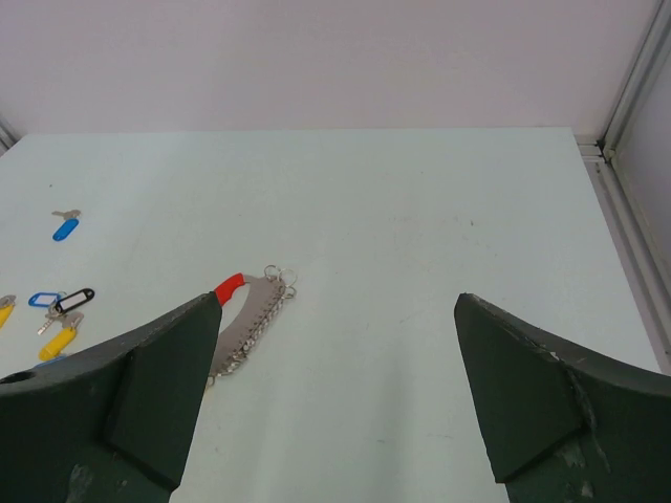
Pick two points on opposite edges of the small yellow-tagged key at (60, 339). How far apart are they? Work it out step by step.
Physical size ≈ 6.7 cm
Edge pixels: (47, 359), (79, 312)
Size in the image = sqrt((79 - 47)^2 + (359 - 312)^2) = 57 px
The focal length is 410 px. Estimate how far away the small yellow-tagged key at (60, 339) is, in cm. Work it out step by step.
Distance from the camera = focal length * physical size / size in the image = 410 * 6.7 / 57 = 48.2 cm
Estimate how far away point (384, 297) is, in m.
0.496
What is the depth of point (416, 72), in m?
0.642
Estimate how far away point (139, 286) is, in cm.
55.5
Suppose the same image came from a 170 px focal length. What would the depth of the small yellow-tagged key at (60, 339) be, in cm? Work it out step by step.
Distance from the camera = focal length * physical size / size in the image = 170 * 6.7 / 57 = 20.0 cm
